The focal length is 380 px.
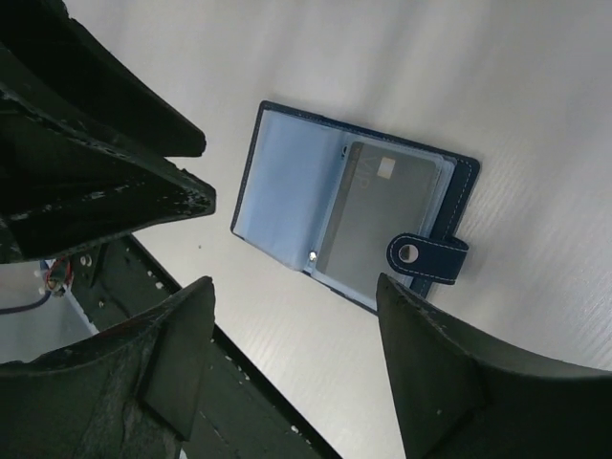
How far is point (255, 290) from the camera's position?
29.0 cm

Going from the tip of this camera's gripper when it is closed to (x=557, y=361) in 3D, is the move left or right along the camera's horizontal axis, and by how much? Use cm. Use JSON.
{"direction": "right", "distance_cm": 5.2}

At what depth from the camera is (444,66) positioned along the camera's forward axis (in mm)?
203

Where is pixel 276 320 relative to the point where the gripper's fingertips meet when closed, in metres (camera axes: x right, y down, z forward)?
(-0.018, 0.045, 0.130)

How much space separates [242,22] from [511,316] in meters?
0.274

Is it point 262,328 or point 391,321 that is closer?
point 391,321

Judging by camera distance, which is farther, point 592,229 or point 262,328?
point 262,328

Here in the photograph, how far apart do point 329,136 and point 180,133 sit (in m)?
0.091

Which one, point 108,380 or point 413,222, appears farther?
point 413,222

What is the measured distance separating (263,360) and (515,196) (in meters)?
0.208

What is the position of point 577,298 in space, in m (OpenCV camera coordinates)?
(0.126, 0.031, 0.173)

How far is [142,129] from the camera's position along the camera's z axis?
19.1cm

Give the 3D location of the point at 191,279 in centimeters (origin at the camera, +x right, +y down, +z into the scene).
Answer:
(-10.2, 4.2, 33.4)

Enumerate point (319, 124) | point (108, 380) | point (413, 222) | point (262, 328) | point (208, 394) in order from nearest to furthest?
point (108, 380) < point (413, 222) < point (319, 124) < point (262, 328) < point (208, 394)

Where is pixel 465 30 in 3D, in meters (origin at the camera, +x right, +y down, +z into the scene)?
(0.084, -0.107, 0.196)

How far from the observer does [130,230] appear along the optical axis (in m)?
0.164

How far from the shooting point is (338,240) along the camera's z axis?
0.236m

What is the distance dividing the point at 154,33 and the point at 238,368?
0.315 meters

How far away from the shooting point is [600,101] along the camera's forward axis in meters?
0.165

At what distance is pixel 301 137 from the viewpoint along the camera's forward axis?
0.820 ft

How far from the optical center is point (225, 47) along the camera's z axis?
0.978 ft

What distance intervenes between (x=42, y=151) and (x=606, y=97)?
23.0cm

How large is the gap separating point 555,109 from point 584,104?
0.037ft

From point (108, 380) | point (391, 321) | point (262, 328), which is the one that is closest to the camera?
point (108, 380)

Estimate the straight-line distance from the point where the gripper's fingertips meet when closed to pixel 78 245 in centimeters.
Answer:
9.0

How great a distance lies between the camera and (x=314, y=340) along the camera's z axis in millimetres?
260

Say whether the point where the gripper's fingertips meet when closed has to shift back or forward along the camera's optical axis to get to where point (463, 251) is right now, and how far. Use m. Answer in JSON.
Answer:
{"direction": "forward", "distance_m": 0.040}
